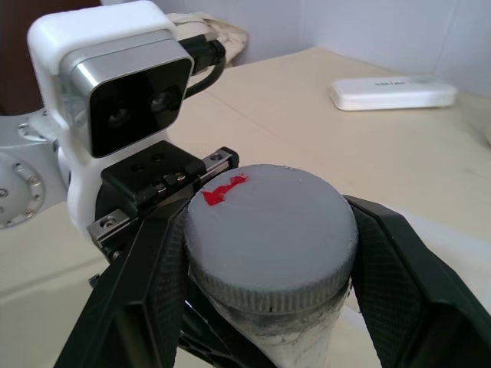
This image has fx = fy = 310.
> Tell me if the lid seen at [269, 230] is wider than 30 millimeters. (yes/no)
Yes.
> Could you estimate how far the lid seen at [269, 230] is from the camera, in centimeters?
8.3 centimeters.
